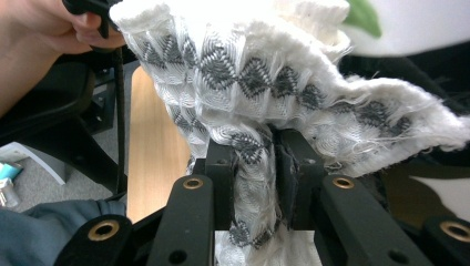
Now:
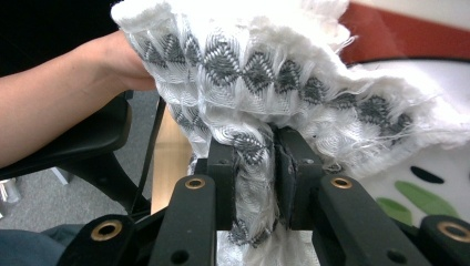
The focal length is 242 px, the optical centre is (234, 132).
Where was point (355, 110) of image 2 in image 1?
moved
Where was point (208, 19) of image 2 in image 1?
moved
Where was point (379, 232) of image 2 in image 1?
on the gripper
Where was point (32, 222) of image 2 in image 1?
hidden
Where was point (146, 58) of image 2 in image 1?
moved
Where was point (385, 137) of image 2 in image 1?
moved
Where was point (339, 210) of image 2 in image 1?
on the gripper
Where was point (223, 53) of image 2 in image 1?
moved
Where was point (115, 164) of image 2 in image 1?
[91, 140]
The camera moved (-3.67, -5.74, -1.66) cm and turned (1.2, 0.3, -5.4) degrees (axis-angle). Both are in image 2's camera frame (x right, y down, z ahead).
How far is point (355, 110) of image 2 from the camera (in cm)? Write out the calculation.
Match in image 1: it moved, so can't triangulate
Depth by eye ~ 9.2 cm
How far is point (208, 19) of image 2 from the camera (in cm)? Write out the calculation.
Match in image 1: it moved, so can't triangulate
Depth by eye ~ 7.5 cm
